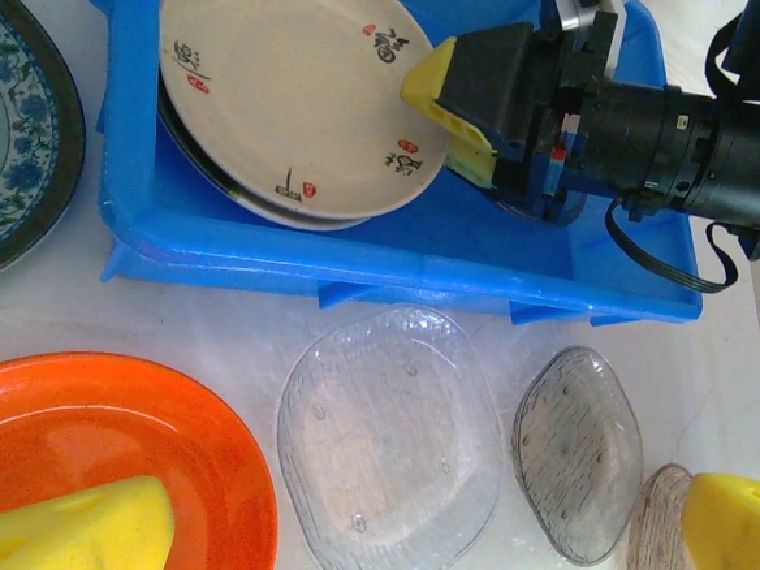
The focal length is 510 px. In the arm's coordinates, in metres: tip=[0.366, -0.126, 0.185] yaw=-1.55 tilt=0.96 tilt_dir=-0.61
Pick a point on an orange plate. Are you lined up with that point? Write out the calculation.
Orange plate: at (117, 443)
Going straight down, the gripper lands at: (182, 476)
Gap right in the picture ≈ -0.026 m
Gap up in the picture ≈ 0.014 m
Picture right, in the arm's axes = (cos(yaw), sin(yaw)) = (cos(-1.55), sin(-1.55)) = (0.021, -1.000)
Picture up, in the arm's axes = (-sin(yaw), cos(yaw)) = (1.000, 0.021)
Move = gap right * picture right + gap up * picture up = -0.026 * (0.021, -1.000) + 0.014 * (1.000, 0.021) = (0.013, 0.026) m
New position = tip + move = (0.366, -0.126) + (0.013, 0.026) = (0.379, -0.100) m
Length of the move = sqrt(0.013^2 + 0.026^2) = 0.029 m
Lined up (within 0.02 m)? 0.029 >= 0.02, so no
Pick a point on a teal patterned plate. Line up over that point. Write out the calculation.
Teal patterned plate: at (26, 130)
Going straight down, the gripper lands at: (182, 476)
Gap right in the picture ≈ -0.074 m
Gap up in the picture ≈ 0.132 m
Picture right, in the arm's axes = (cos(yaw), sin(yaw)) = (cos(-1.55), sin(-1.55)) = (0.021, -1.000)
Picture up, in the arm's axes = (-sin(yaw), cos(yaw)) = (1.000, 0.021)
Move = gap right * picture right + gap up * picture up = -0.074 * (0.021, -1.000) + 0.132 * (1.000, 0.021) = (0.130, 0.077) m
New position = tip + move = (0.366, -0.126) + (0.130, 0.077) = (0.496, -0.049) m
Length of the move = sqrt(0.130^2 + 0.077^2) = 0.151 m
Lined up already (within 0.02 m)? 0.151 >= 0.02, so no
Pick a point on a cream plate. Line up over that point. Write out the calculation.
Cream plate: at (293, 104)
Going straight down, the gripper lands at: (182, 476)
Gap right in the picture ≈ 0.029 m
Gap up in the picture ≈ 0.184 m
Picture right, in the arm's axes = (cos(yaw), sin(yaw)) = (cos(-1.55), sin(-1.55)) = (0.021, -1.000)
Picture up, in the arm's axes = (-sin(yaw), cos(yaw)) = (1.000, 0.021)
Move = gap right * picture right + gap up * picture up = 0.029 * (0.021, -1.000) + 0.184 * (1.000, 0.021) = (0.185, -0.025) m
New position = tip + move = (0.366, -0.126) + (0.185, -0.025) = (0.551, -0.151) m
Length of the move = sqrt(0.185^2 + (-0.025)^2) = 0.187 m
Lined up already (within 0.02 m)? 0.187 >= 0.02, so no
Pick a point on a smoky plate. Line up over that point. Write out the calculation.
Smoky plate: at (579, 456)
Going straight down, the gripper lands at: (182, 476)
Gap right in the picture ≈ 0.285 m
Gap up in the picture ≈ 0.006 m
Picture right, in the arm's axes = (cos(yaw), sin(yaw)) = (cos(-1.55), sin(-1.55)) = (0.021, -1.000)
Picture up, in the arm's axes = (-sin(yaw), cos(yaw)) = (1.000, 0.021)
Move = gap right * picture right + gap up * picture up = 0.285 * (0.021, -1.000) + 0.006 * (1.000, 0.021) = (0.012, -0.285) m
New position = tip + move = (0.366, -0.126) + (0.012, -0.285) = (0.378, -0.411) m
Length of the move = sqrt(0.012^2 + (-0.285)^2) = 0.285 m
Lined up already (within 0.02 m)? 0.285 >= 0.02, so no
